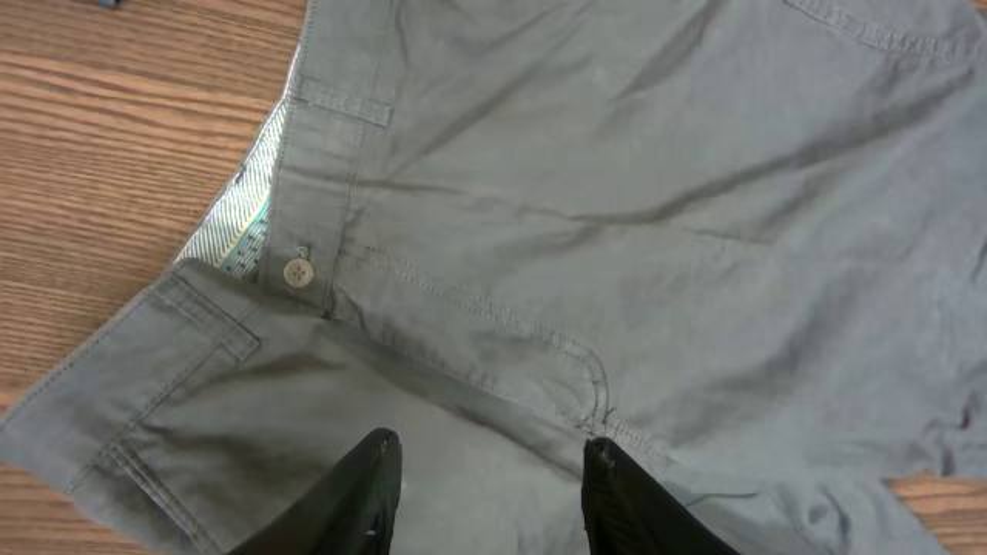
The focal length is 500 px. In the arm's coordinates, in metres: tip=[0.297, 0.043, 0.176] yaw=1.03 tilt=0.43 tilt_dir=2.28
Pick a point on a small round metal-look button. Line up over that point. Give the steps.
Small round metal-look button: at (299, 272)
Going straight down, the gripper lands at: (445, 323)
Offset right in the picture ≈ -0.078 m
Offset up in the picture ≈ 0.028 m
Picture right, in the arm's axes = (cos(yaw), sin(yaw)) = (cos(1.03), sin(1.03)) = (0.515, 0.857)
Picture up, in the arm's axes = (-sin(yaw), cos(yaw)) = (-0.857, 0.515)
Move = offset right × picture right + offset up × picture up = -0.078 × (0.515, 0.857) + 0.028 × (-0.857, 0.515) = (-0.064, -0.052) m
Target = tip + move = (0.297, 0.043) + (-0.064, -0.052) = (0.233, -0.009) m
Distance to move = √((-0.064)² + (-0.052)²) = 0.082 m
Lined up already (within 0.02 m)? 0.082 ≥ 0.02, so no
